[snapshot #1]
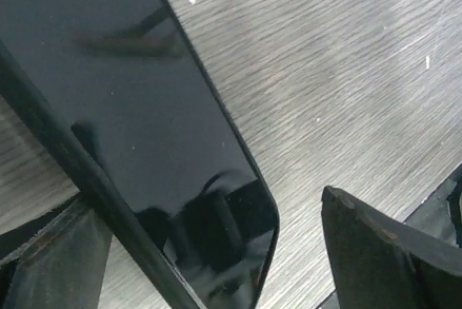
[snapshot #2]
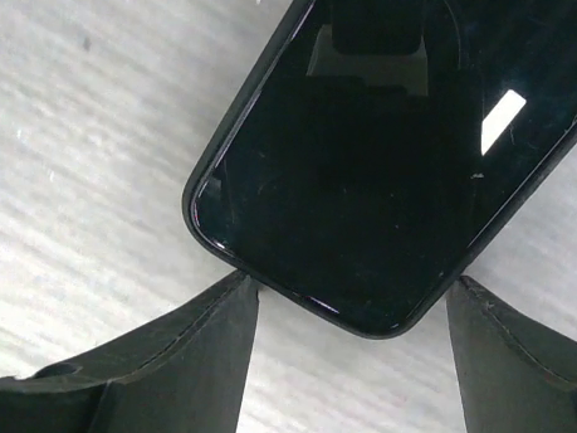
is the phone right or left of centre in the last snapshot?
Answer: Right
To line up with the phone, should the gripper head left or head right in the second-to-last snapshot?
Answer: Left
